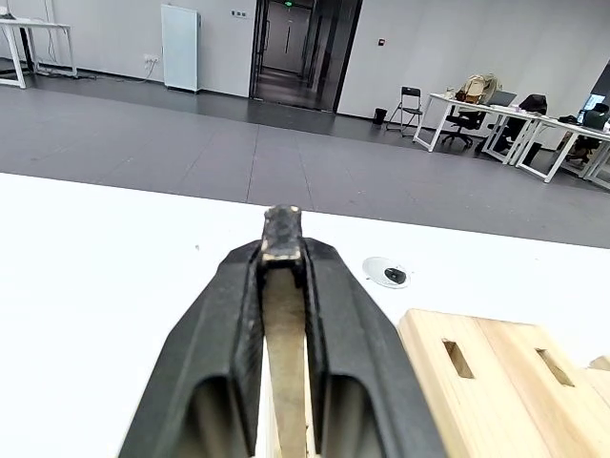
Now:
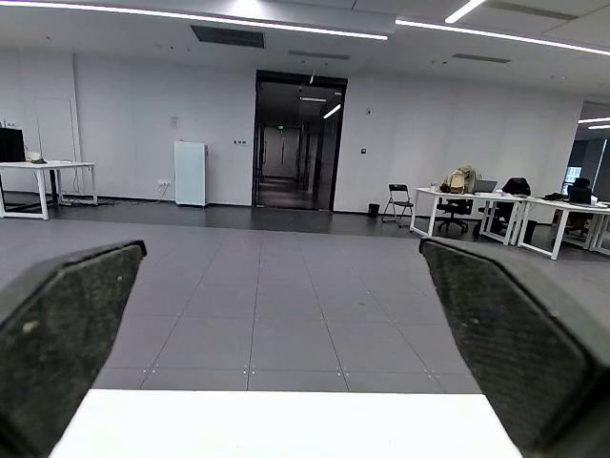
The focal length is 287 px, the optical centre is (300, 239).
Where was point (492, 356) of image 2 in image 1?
on the gripper
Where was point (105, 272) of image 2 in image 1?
on the gripper
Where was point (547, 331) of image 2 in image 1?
on the gripper
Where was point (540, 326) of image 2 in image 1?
on the gripper
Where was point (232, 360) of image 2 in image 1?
hidden
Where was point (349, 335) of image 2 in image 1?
hidden
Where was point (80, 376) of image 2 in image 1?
on the gripper
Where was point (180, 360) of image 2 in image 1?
hidden
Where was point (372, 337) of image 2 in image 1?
hidden
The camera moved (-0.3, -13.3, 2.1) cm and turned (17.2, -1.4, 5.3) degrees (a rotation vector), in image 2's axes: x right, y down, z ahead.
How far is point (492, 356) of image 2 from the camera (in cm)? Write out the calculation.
Same point in image 1: it moves with the camera, so can't triangulate
Estimated depth ≈ 7.8 cm
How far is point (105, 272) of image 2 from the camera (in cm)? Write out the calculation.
Same point in image 1: it moves with the camera, so can't triangulate
Estimated depth ≈ 8.9 cm
